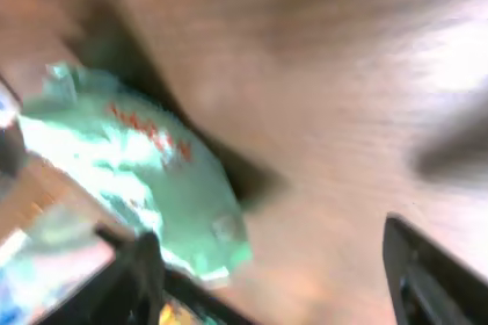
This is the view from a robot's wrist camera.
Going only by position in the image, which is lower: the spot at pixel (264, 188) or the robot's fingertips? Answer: the robot's fingertips
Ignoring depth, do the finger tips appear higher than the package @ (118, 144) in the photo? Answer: no
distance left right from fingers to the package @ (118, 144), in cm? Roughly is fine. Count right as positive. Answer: -5
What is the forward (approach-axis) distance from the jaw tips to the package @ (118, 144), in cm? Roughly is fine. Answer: 5
